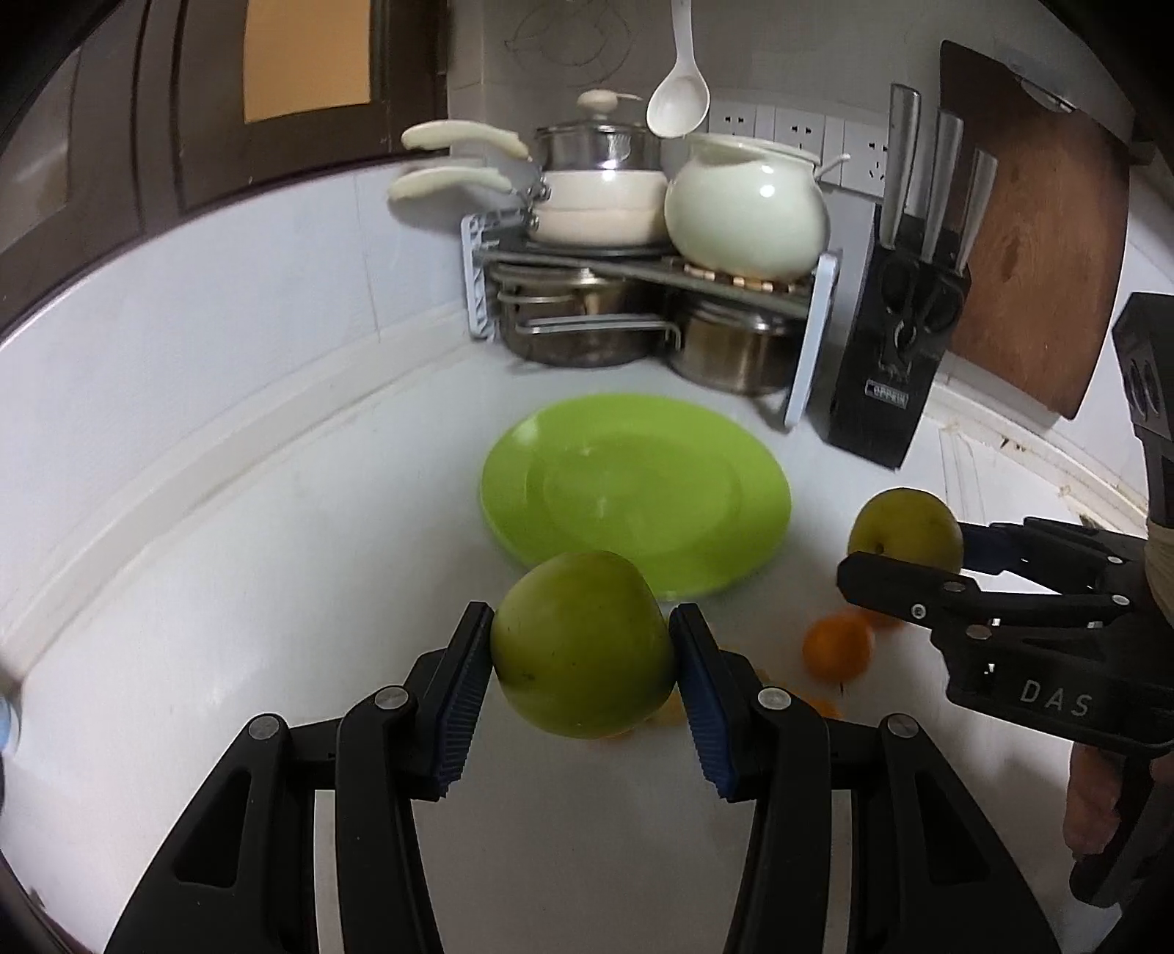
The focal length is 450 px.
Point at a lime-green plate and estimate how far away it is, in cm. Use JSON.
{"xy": [658, 481], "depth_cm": 33.2}
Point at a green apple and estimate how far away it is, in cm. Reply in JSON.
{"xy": [585, 660], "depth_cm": 9.3}
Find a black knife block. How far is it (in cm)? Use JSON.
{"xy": [878, 402], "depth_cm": 33.4}
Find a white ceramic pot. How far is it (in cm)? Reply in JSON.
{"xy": [743, 207], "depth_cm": 28.8}
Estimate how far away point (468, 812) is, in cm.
16.5
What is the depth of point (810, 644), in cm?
20.6
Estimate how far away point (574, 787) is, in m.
0.176
